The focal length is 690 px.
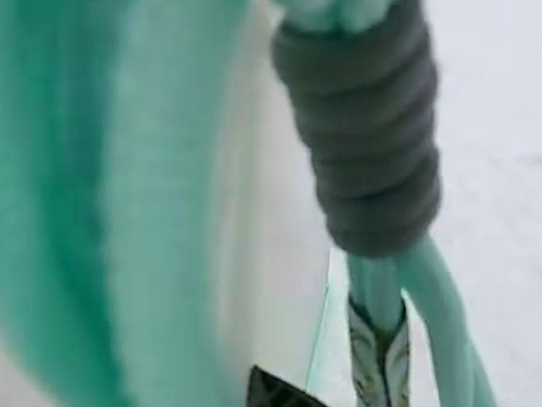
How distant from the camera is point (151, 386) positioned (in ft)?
0.28

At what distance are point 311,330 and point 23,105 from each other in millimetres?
151

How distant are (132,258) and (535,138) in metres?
0.22

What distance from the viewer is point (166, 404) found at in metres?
0.09

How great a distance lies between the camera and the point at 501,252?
240 mm

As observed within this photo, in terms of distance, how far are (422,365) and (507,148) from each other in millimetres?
89

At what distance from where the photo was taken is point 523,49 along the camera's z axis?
281 mm

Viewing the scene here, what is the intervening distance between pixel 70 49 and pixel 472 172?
204mm

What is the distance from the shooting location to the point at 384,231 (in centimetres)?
9.4

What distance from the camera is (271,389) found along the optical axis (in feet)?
0.37

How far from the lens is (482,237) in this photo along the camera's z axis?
243 mm

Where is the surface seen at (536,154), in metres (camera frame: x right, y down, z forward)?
(0.097, -0.018, 0.258)

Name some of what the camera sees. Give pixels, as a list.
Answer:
- grey wrap (368, 128)

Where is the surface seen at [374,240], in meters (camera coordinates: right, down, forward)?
(0.014, 0.005, 0.095)

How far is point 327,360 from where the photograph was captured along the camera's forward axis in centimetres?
20.8
